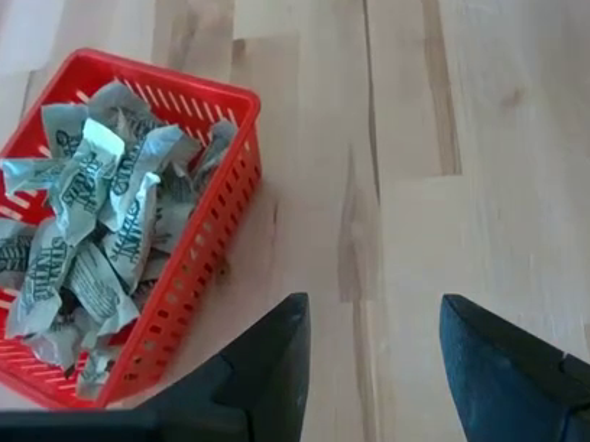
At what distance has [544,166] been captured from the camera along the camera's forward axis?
228 mm

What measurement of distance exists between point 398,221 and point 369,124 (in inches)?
2.37

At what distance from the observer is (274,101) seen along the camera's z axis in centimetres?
28.0

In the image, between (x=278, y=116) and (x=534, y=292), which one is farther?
(x=278, y=116)

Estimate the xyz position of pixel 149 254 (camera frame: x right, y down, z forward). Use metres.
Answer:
(-0.068, 0.016, 0.226)

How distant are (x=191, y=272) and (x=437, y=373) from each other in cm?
11.9

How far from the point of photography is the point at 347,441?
20.2cm

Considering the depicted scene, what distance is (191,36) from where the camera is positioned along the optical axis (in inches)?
12.39

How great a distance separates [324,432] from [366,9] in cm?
24.4

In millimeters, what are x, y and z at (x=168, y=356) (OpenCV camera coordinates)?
(-59, 64, 225)

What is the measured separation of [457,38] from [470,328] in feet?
0.766

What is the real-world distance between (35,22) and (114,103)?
0.160m

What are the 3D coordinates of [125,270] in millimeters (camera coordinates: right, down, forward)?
(-77, 23, 218)

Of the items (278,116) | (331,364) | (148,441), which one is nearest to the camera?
(148,441)

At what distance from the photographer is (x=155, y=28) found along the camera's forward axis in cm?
32.4

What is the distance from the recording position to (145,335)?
0.189 m

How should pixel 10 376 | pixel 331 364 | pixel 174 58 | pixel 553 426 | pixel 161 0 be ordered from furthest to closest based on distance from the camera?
pixel 161 0 → pixel 174 58 → pixel 331 364 → pixel 10 376 → pixel 553 426

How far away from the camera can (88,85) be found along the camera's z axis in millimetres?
256

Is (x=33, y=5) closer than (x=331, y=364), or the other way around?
(x=331, y=364)

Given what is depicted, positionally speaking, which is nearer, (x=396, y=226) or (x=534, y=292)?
(x=534, y=292)

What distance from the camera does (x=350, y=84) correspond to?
273 mm

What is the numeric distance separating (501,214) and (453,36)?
11.5 cm

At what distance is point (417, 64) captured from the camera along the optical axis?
0.268m
